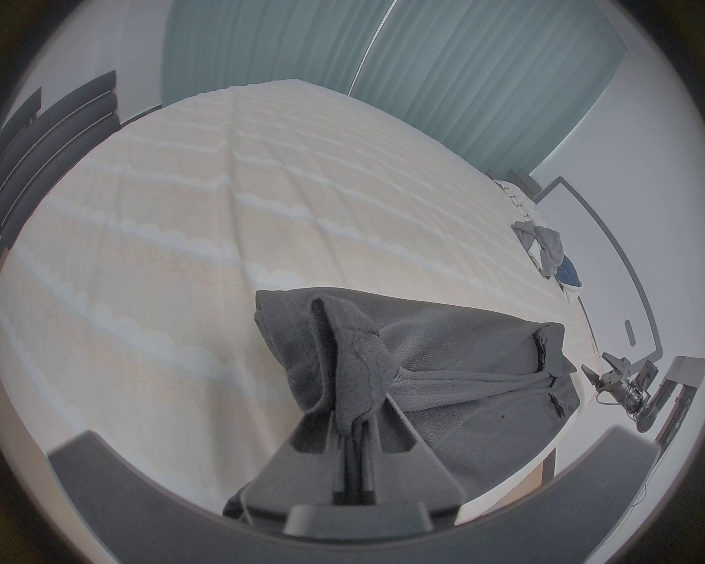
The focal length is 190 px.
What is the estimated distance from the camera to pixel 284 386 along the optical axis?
0.338 feet

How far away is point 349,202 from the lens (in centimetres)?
21.9

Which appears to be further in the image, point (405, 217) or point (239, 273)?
point (405, 217)

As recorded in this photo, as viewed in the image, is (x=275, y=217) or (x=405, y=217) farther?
(x=405, y=217)

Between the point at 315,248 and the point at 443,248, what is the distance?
0.19m

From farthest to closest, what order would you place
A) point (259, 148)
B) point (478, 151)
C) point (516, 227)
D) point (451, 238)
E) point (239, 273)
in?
point (478, 151), point (516, 227), point (451, 238), point (259, 148), point (239, 273)

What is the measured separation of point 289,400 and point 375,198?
0.816ft

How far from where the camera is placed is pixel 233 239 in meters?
0.14

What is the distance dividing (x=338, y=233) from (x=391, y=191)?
0.502ft

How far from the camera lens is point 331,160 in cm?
26.0

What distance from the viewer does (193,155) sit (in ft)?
0.53

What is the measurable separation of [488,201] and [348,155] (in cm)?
62.1

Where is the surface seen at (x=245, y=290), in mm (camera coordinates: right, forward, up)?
(-73, 122, -6)

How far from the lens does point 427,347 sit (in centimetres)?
15.0

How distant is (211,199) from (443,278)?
26.4 cm

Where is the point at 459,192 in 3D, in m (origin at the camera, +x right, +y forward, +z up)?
(0.301, 0.456, 0.250)

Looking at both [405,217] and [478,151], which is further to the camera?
[478,151]

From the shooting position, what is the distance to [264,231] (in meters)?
0.15

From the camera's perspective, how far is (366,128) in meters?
0.45

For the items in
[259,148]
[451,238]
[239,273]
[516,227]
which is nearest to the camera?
[239,273]

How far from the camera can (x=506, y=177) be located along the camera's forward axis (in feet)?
4.39

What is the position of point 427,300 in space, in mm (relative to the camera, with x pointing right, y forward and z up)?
(79, 189, -20)

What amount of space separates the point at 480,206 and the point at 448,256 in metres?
0.39
